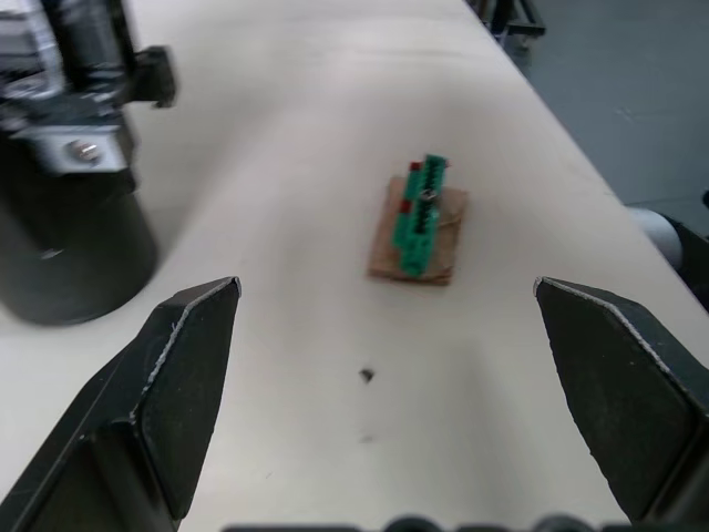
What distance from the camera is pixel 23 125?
0.297 ft

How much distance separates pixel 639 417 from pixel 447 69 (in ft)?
0.722

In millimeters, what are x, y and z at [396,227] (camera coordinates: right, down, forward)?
(14, -12, 141)

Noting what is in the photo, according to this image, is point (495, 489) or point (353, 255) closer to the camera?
point (495, 489)

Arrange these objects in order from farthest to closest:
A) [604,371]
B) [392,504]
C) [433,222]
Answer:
[433,222], [392,504], [604,371]

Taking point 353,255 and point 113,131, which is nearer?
point 113,131

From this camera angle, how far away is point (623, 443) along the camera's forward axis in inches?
2.70

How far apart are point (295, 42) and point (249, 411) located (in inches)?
8.75

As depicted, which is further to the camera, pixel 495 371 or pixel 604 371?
pixel 495 371

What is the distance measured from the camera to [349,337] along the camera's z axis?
0.128 m

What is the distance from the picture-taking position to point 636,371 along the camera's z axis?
0.218 feet

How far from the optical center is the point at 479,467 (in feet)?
0.341

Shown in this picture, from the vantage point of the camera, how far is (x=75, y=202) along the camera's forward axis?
10.8 cm

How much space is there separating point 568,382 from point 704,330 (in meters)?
0.080

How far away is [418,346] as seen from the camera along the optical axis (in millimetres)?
127

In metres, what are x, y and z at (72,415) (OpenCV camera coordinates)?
(-0.038, 0.020, 0.058)

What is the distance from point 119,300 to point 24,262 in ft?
0.092

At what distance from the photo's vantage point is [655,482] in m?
0.062

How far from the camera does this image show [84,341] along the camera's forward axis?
12.5 cm

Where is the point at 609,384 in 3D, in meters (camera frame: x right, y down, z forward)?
(0.043, 0.020, 0.072)

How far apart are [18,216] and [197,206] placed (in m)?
0.066

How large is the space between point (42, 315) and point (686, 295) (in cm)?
20.1

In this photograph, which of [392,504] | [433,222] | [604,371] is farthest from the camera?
[433,222]
